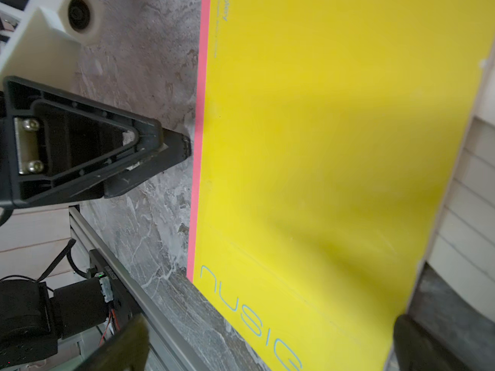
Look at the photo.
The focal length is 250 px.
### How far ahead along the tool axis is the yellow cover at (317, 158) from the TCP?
Ignoring sideways offset, the yellow cover at (317, 158) is ahead of the fingertips along the gripper's axis by 0.050 m.

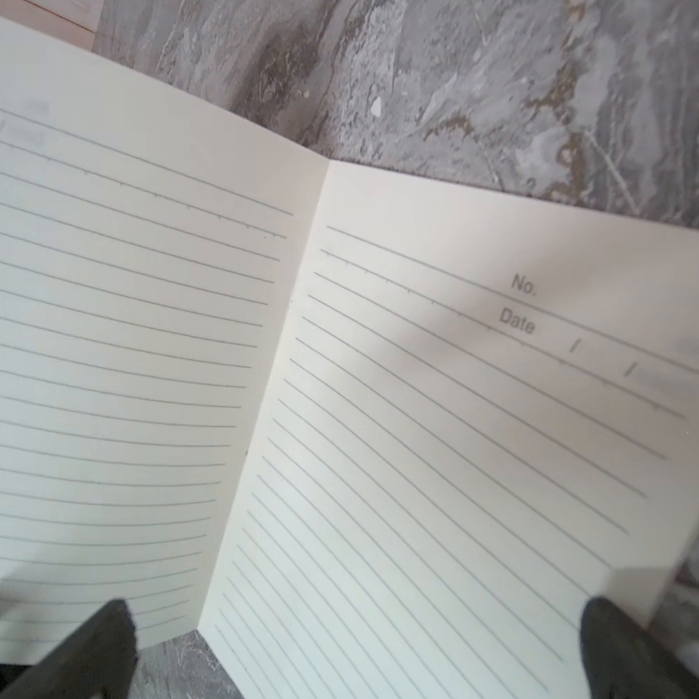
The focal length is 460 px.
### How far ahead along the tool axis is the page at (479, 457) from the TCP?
Ignoring sideways offset, the page at (479, 457) is ahead of the fingertips along the gripper's axis by 0.036 m.

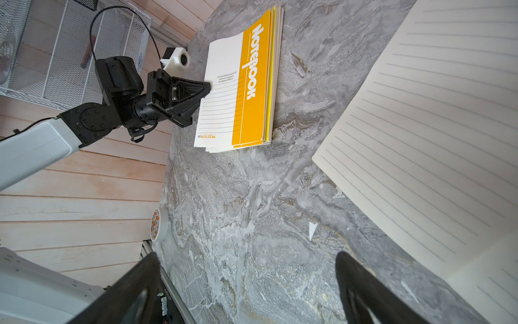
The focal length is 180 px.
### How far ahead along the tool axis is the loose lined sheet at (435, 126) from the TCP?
Ignoring sideways offset, the loose lined sheet at (435, 126) is ahead of the fingertips along the gripper's axis by 0.078 m.

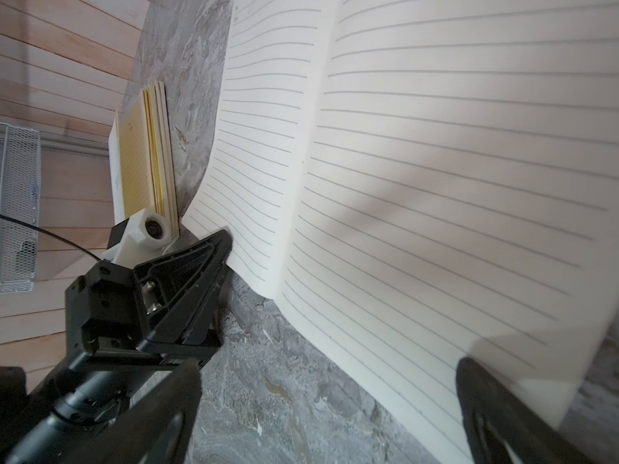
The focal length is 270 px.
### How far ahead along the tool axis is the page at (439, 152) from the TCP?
Ignoring sideways offset, the page at (439, 152) is ahead of the fingertips along the gripper's axis by 0.044 m.

